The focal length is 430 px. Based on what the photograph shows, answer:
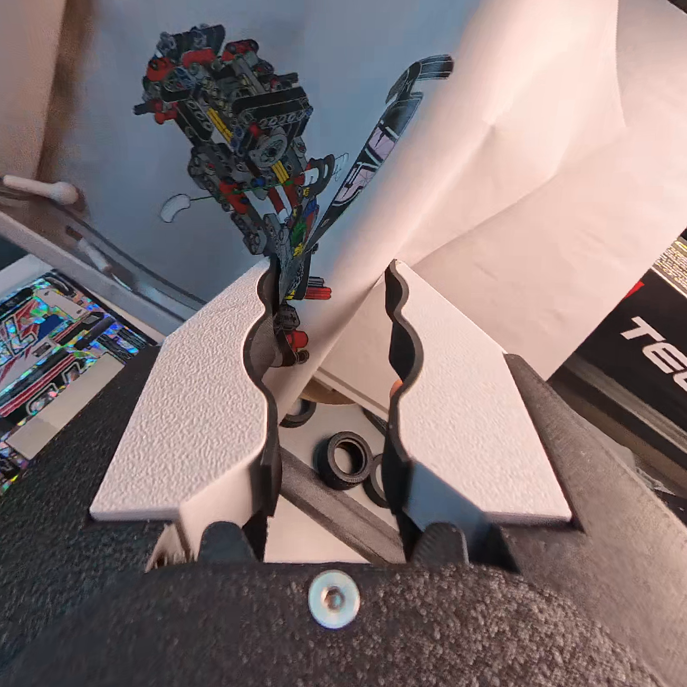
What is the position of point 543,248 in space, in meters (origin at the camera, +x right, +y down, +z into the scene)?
(0.077, -0.037, 0.162)

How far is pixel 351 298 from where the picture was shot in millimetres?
131

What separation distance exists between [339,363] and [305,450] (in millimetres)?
197

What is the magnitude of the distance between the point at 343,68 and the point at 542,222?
9.3 centimetres

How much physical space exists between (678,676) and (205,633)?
52 mm

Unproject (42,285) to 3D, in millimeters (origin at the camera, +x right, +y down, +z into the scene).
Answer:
(-240, -48, 332)

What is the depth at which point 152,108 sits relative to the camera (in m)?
0.160

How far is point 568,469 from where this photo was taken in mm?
72

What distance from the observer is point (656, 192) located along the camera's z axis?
0.494ft

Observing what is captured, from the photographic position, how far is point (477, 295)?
6.77 inches

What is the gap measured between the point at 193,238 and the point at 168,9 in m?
0.085

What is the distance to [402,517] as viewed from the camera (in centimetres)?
36.3

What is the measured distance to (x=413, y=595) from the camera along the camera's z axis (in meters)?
0.053

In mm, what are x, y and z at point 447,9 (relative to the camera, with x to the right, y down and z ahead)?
(31, -100, 118)

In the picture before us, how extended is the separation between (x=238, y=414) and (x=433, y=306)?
2.20 inches

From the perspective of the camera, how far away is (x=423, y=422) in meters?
0.079

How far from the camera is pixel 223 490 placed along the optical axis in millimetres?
69
